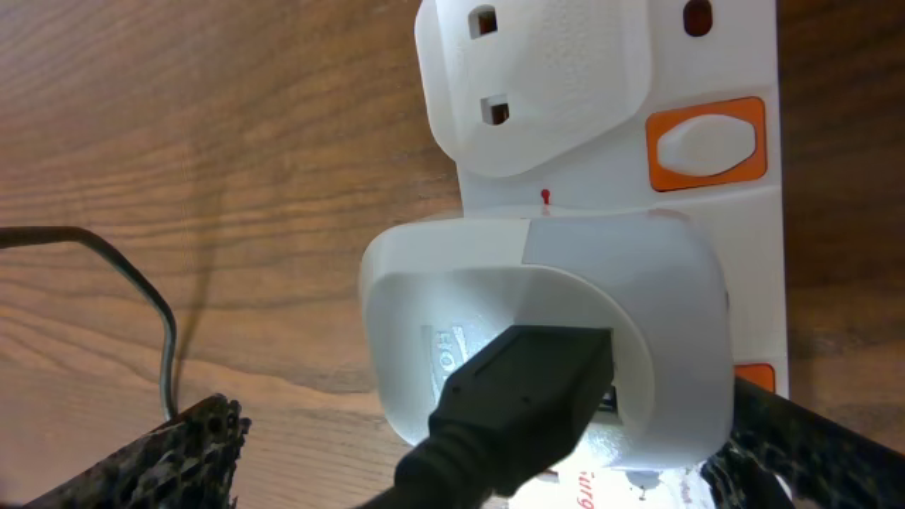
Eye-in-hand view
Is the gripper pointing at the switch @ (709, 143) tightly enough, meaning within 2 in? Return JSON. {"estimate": false}
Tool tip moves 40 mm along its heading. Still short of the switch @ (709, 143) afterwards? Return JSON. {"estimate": false}
